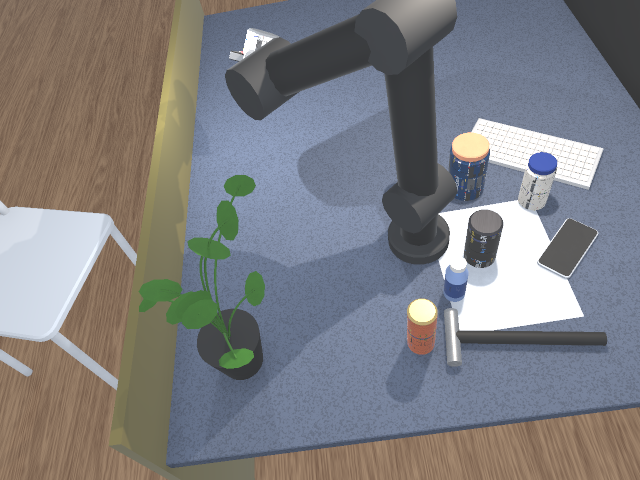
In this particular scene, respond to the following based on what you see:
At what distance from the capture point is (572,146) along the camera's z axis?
1.236 meters

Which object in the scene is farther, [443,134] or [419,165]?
[443,134]

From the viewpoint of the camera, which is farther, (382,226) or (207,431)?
(382,226)

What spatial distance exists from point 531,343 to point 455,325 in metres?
0.140

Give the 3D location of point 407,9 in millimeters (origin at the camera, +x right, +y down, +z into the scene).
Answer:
(119, -313, 704)

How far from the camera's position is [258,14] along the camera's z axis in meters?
1.805

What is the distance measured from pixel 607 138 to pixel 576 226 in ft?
0.977

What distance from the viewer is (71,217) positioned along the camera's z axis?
1.666m

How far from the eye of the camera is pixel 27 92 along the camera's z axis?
2948 millimetres

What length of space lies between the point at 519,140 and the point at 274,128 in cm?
64.4

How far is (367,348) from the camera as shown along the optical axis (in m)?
1.024

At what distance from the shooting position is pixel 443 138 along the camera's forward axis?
1.331 meters

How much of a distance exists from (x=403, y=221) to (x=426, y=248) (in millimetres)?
105

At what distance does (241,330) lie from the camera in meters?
0.965

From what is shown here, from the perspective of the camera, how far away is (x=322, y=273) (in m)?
1.142

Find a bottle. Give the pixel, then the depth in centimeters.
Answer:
[456, 279], 99.1 centimeters

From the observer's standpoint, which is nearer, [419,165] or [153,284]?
[153,284]

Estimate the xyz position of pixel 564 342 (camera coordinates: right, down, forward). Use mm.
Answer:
(451, 189, 956)
